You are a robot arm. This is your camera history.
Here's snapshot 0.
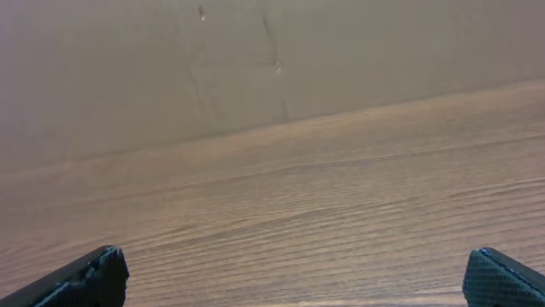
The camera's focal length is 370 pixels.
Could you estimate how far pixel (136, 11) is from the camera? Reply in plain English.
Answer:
Pixel (136, 11) appears at a camera distance of 23 inches.
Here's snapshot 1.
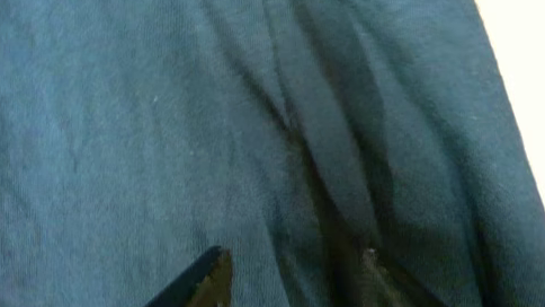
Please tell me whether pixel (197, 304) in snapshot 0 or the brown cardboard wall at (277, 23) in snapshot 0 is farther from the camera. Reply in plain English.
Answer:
Comparing the brown cardboard wall at (277, 23) in snapshot 0 and pixel (197, 304) in snapshot 0, the more distant object is the brown cardboard wall at (277, 23) in snapshot 0.
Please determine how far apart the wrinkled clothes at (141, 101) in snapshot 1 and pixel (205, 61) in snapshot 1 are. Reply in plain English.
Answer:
The wrinkled clothes at (141, 101) in snapshot 1 and pixel (205, 61) in snapshot 1 sit about 1 inch from each other.
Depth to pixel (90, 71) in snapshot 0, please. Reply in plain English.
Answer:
Looking through the camera, pixel (90, 71) in snapshot 0 is about 26 inches away.
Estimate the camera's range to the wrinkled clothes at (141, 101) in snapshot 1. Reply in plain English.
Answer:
The wrinkled clothes at (141, 101) in snapshot 1 has a depth from the camera of 5 inches.
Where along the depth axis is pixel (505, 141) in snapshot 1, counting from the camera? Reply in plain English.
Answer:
The camera depth at pixel (505, 141) in snapshot 1 is 4 inches.
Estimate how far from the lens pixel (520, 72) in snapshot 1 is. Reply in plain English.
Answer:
Pixel (520, 72) in snapshot 1 lies at roughly 5 inches from the camera.
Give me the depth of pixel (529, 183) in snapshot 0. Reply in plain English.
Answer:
Along the camera's viewing axis, pixel (529, 183) in snapshot 0 is 14 inches out.
